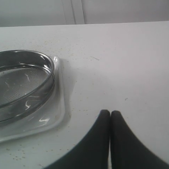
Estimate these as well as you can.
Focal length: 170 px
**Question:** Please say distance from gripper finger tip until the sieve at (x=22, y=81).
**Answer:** Approx. 34.2 cm.

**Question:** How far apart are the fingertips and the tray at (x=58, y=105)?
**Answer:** Approx. 25.0 cm.

